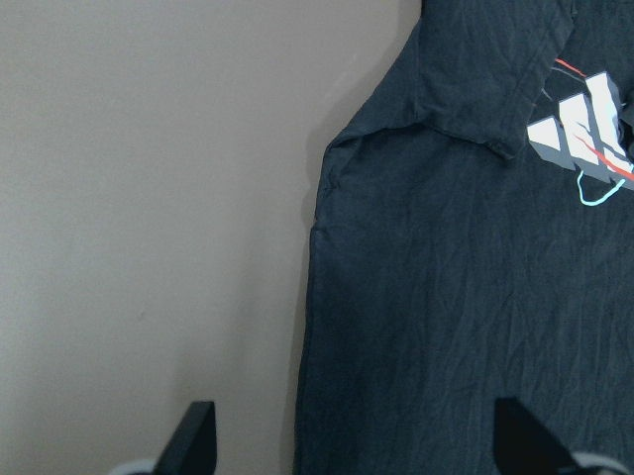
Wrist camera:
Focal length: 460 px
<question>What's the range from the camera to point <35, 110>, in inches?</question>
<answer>Around 9 inches.</answer>
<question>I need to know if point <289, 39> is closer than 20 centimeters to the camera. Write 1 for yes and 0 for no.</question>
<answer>0</answer>
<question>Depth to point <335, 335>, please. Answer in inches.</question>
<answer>I'd estimate 11 inches.</answer>
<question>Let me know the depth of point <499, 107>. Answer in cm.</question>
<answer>The depth is 34 centimeters.</answer>
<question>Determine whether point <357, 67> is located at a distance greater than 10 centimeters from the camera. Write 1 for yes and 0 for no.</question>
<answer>1</answer>
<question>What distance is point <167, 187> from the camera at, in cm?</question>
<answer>Point <167, 187> sits about 25 centimeters away.</answer>
